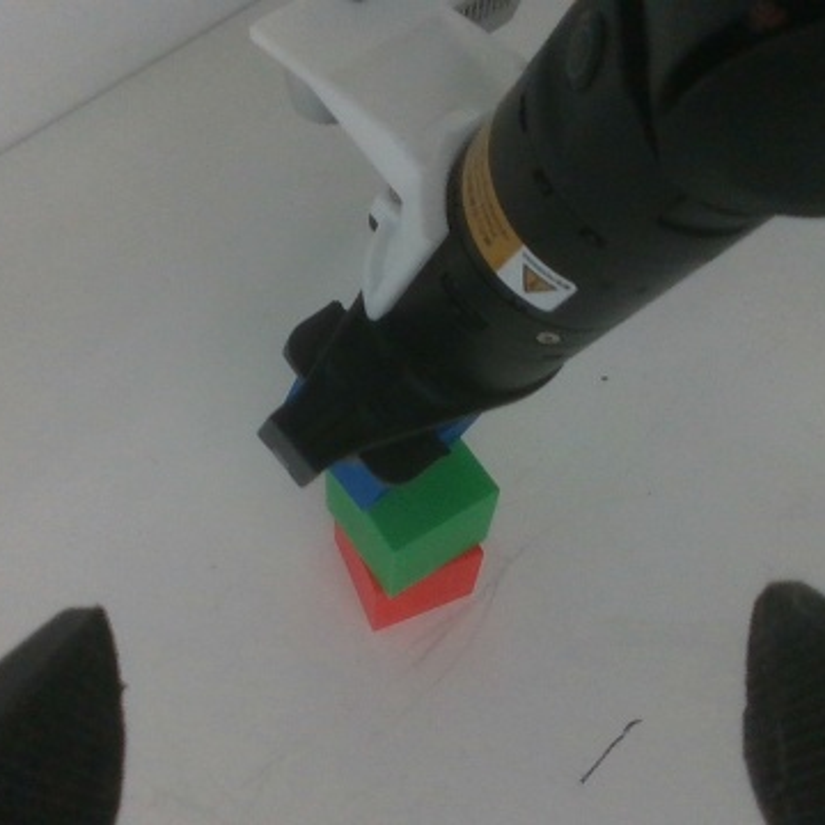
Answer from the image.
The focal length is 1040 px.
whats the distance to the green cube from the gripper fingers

roughly 283 mm

